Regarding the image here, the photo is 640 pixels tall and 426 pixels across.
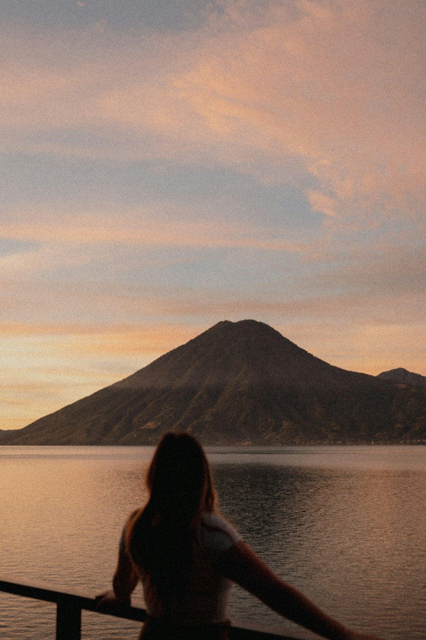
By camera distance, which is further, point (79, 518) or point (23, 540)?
point (79, 518)

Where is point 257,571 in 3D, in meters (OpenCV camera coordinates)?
(0.17, 0.96, 2.57)

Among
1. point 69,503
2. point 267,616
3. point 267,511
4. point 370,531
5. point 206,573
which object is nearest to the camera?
point 206,573

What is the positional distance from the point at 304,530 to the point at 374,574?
50.7ft

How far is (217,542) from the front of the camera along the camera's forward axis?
2.65 m

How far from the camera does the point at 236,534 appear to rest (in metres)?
2.65

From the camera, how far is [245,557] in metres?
2.59

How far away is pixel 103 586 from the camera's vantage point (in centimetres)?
2697

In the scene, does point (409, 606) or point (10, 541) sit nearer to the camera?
point (409, 606)

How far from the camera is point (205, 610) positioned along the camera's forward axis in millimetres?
2744

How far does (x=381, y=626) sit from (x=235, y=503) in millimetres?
43604

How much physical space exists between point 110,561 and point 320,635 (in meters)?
34.1

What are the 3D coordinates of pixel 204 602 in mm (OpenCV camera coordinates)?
(-33, 1141, 2741)

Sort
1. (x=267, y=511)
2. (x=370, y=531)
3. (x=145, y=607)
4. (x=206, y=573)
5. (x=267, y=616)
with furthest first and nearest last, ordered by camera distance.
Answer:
(x=267, y=511)
(x=370, y=531)
(x=267, y=616)
(x=145, y=607)
(x=206, y=573)

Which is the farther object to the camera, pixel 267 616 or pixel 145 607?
pixel 267 616

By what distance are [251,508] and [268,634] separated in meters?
59.0

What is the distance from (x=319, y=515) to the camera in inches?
2208

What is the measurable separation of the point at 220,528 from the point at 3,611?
22.7 metres

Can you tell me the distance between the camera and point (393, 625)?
842 inches

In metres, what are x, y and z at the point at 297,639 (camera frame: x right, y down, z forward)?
(0.35, 1.31, 2.80)

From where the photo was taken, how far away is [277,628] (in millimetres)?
2968

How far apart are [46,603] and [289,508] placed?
1582 inches

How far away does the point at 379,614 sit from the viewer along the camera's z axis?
75.8ft
